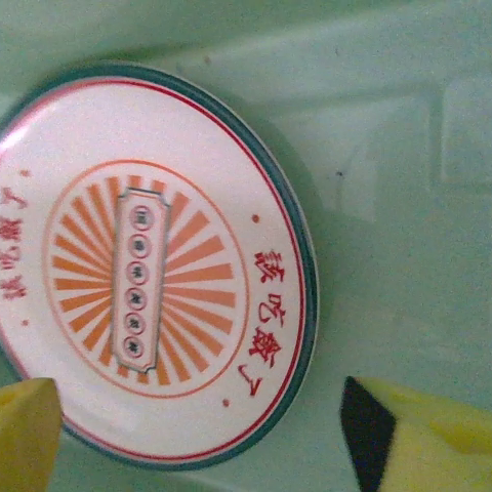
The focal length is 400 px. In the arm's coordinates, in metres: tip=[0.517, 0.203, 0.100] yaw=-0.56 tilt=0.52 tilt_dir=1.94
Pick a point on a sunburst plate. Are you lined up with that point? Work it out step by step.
Sunburst plate: at (145, 262)
Going straight down, the gripper lands at: (269, 320)
Gap right in the image: about -0.052 m
Gap up in the image: about 0.017 m
Image right, in the arm's axes = (cos(yaw), sin(yaw)) = (cos(-0.56), sin(-0.56)) = (0.847, -0.531)
Image up, in the arm's axes = (-sin(yaw), cos(yaw)) = (0.531, 0.847)
Move = gap right * image right + gap up * image up = -0.052 * (0.847, -0.531) + 0.017 * (0.531, 0.847) = (-0.035, 0.042) m
Target = tip + move = (0.517, 0.203) + (-0.035, 0.042) = (0.482, 0.245) m
Distance to move = sqrt((-0.035)^2 + 0.042^2) = 0.055 m
Lined up (within 0.02 m)? 0.055 >= 0.02, so no
